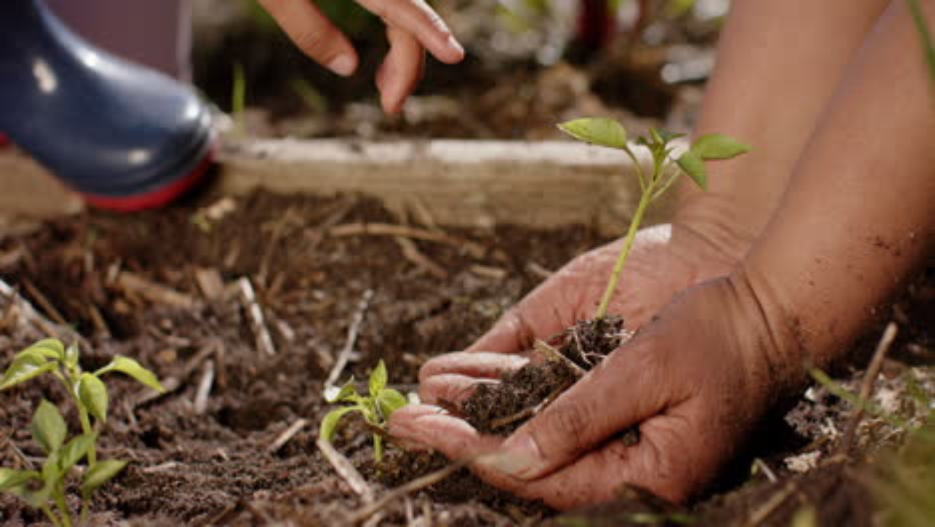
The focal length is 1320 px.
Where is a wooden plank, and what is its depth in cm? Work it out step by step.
Pixel: (452, 180)
Edge pixels: (224, 160), (668, 208)
Size in the image = sqrt((668 - 224)**2 + (208 - 160)**2) = 447 px
Real size ~ 30.8 cm
Distance = focal length * real size / size in the image = 1320 * 30.8 / 447 = 91.0 cm
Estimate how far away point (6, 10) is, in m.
0.903
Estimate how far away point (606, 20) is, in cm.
123.1
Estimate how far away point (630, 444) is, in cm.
60.7
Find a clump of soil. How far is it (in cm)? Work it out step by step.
Pixel: (542, 376)
Edge pixels: (472, 424), (622, 320)
Size in the image = sqrt((622 - 472)**2 + (424 - 320)**2) = 183 px
Real size ~ 8.8 cm
Distance = focal length * real size / size in the image = 1320 * 8.8 / 183 = 63.5 cm
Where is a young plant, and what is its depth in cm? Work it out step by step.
Pixel: (654, 176)
Edge pixels: (594, 316), (678, 134)
Size in the image = sqrt((678 - 594)**2 + (316 - 134)**2) = 200 px
Real size ~ 9.1 cm
Distance = focal length * real size / size in the image = 1320 * 9.1 / 200 = 60.1 cm
